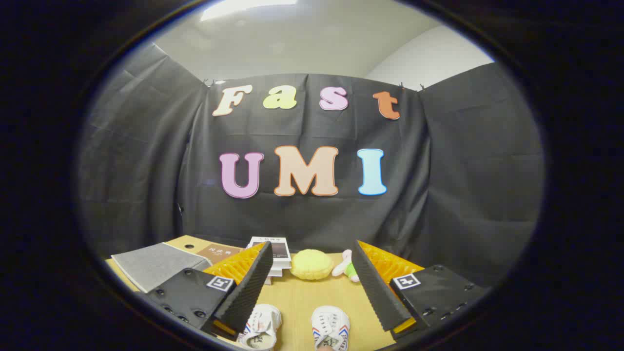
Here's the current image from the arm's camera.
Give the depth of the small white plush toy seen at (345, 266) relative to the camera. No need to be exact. About 51 centimetres from the camera.
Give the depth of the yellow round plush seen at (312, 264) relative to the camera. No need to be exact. About 49 centimetres from the camera.
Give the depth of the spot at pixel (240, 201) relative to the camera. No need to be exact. About 90 centimetres from the camera.
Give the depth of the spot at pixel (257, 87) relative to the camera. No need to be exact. About 94 centimetres from the camera.
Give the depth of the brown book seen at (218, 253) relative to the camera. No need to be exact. About 55 centimetres from the camera.
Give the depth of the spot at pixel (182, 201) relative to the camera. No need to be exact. About 82 centimetres from the camera.
